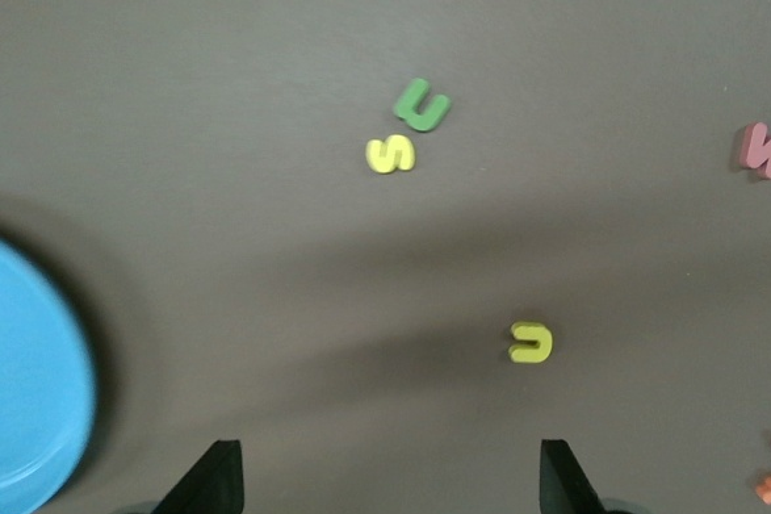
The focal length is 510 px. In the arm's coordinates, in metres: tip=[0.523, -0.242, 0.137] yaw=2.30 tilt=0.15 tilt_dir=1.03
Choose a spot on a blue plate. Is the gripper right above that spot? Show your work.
Blue plate: pixel (47, 384)
Spot straight below the gripper: (396, 308)
Offset right in the picture ~ -0.204 m
Offset up in the picture ~ -0.036 m
Picture right, in the arm's axes = (cos(yaw), sin(yaw)) = (cos(2.30), sin(2.30)) = (-0.666, 0.746)
Picture up, in the arm's axes = (-sin(yaw), cos(yaw)) = (-0.746, -0.666)
Move = offset right * picture right + offset up * picture up = -0.204 * (-0.666, 0.746) + (-0.036) * (-0.746, -0.666) = (0.163, -0.128) m
New position = tip + move = (0.523, -0.242) + (0.163, -0.128) = (0.686, -0.370) m
Distance to move = sqrt(0.163**2 + (-0.128)**2) = 0.207 m
Lined up (within 0.02 m)? 0.207 >= 0.02, so no
